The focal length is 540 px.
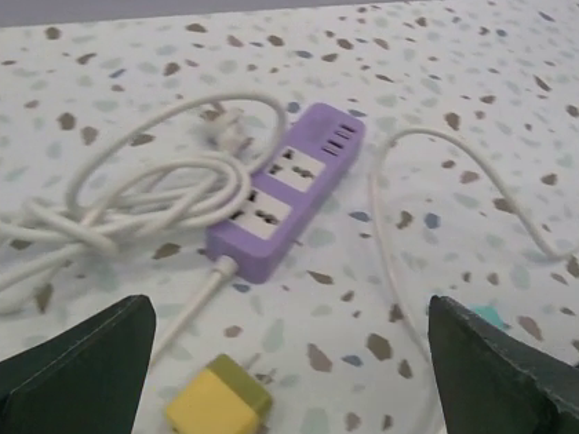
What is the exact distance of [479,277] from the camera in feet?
1.25

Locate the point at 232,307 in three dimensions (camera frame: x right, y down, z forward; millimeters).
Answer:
(-36, 58, 343)

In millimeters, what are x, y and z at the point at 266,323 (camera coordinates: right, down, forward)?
(-14, 67, 339)

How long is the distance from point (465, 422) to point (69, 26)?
1.657ft

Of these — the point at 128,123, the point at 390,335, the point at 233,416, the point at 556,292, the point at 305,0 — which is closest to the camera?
the point at 233,416

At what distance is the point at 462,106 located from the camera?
0.50m

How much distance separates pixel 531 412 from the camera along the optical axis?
7.9cm

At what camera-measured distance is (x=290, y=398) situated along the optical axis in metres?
0.31

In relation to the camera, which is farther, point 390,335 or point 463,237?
point 463,237

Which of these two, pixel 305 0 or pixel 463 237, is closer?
pixel 463 237

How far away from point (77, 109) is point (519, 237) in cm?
36.3

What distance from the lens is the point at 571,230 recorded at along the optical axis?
421 millimetres

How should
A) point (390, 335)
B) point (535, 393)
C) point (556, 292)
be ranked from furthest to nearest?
point (556, 292) → point (390, 335) → point (535, 393)

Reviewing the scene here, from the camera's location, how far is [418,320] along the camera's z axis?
353 millimetres

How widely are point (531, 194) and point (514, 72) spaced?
6.97 inches

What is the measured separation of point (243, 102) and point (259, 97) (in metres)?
0.14

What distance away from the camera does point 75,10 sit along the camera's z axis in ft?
1.75

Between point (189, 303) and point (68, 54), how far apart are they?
27.5 centimetres

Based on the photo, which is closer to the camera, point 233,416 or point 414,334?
point 233,416

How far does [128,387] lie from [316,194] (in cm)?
25.5

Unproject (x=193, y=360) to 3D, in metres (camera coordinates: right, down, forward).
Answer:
(-0.056, 0.084, 0.319)

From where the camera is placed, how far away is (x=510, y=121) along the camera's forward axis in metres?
0.50

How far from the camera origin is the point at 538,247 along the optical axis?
1.334 ft
